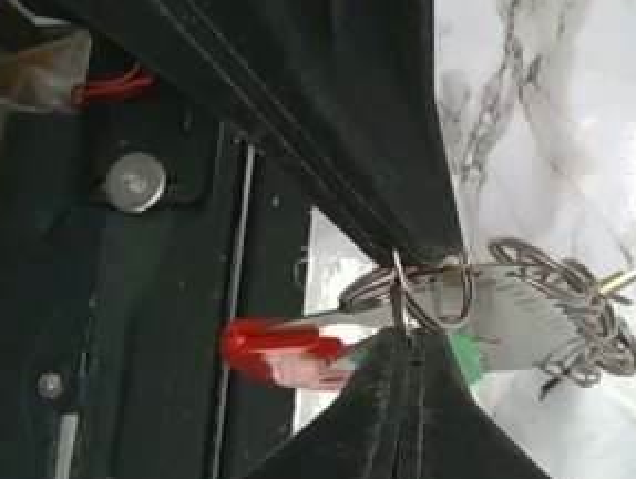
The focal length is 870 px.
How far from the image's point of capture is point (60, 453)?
1.347 ft

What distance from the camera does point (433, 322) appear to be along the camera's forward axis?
155mm

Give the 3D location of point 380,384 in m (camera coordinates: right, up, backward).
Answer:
(0.008, -0.019, -0.115)

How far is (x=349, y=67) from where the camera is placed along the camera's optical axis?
13.8 centimetres

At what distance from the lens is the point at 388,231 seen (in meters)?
0.14

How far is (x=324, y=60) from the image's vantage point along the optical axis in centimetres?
13.2

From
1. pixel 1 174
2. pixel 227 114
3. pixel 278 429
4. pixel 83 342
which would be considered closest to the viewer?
pixel 227 114

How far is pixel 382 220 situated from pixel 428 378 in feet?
0.11

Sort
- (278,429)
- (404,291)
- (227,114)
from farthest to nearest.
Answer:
1. (278,429)
2. (404,291)
3. (227,114)

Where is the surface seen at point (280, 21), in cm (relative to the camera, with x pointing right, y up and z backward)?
(-0.5, 3.1, -12.5)

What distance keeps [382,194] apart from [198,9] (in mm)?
39

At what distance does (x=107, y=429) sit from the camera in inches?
16.15

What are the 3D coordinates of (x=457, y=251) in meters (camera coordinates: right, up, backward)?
(0.024, -0.002, -0.150)

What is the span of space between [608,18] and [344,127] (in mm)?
313

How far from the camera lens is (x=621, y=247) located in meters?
0.37

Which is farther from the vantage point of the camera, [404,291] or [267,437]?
[267,437]

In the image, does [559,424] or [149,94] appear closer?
[559,424]

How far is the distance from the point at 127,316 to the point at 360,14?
11.83 inches

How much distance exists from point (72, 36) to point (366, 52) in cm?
36.0

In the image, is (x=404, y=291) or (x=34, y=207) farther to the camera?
(x=34, y=207)

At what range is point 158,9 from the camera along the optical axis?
0.13 m

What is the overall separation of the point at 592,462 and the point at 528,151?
0.14m

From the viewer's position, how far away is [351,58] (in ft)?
0.46
